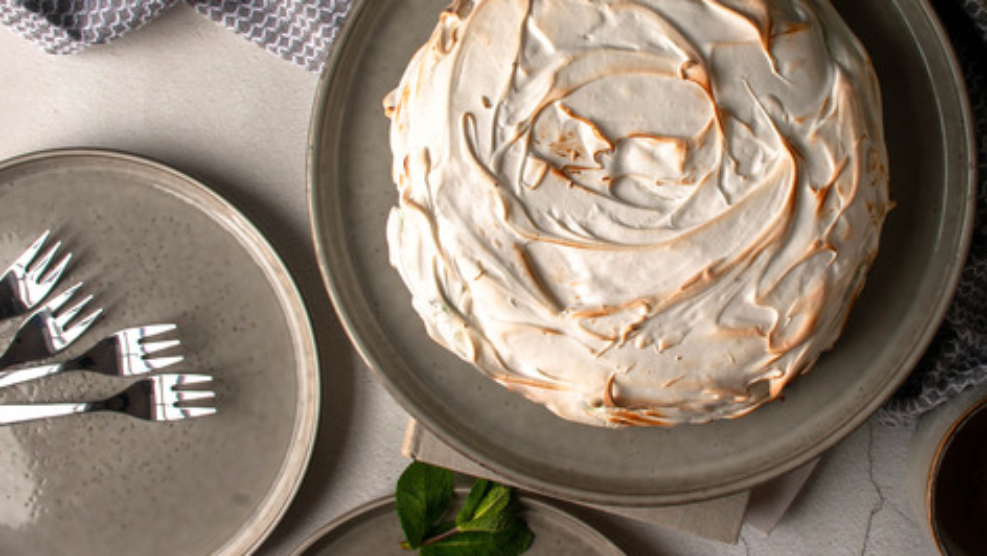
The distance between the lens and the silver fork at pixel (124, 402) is 19.3 in.
